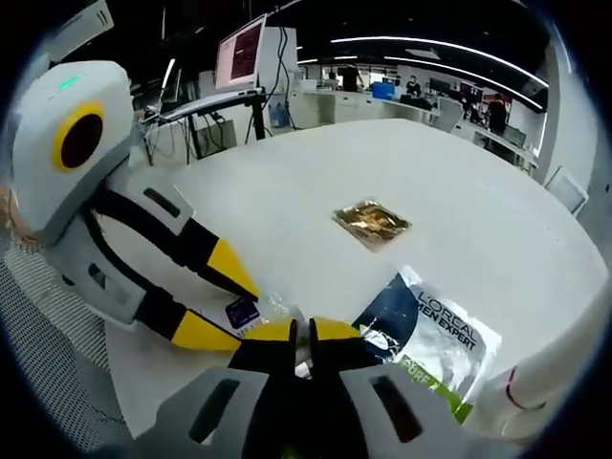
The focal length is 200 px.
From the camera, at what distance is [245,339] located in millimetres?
81

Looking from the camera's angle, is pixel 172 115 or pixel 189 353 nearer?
pixel 189 353

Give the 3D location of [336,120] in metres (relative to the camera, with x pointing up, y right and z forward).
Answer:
(1.568, 0.464, 2.550)

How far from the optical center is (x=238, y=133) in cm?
170.1

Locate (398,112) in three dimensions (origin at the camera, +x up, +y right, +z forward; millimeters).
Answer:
(1455, 1168, 1989)

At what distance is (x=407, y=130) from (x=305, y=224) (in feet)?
2.091

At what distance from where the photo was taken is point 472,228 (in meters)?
0.192

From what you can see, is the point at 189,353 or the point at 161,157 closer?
the point at 189,353

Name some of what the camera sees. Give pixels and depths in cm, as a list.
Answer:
- blue sachet [242,311]: 13.5 cm
- gold foil packet [373,222]: 20.6 cm

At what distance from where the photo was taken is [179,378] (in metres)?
0.090

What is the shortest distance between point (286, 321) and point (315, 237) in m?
0.103

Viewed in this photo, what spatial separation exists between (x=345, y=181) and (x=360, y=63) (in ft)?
18.756

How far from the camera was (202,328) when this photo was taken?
8.8 cm

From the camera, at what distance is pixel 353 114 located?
2.276m

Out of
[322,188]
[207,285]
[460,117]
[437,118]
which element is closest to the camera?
[207,285]

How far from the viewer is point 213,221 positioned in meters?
0.221

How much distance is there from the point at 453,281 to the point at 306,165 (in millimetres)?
274

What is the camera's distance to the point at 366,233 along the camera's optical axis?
0.193 m
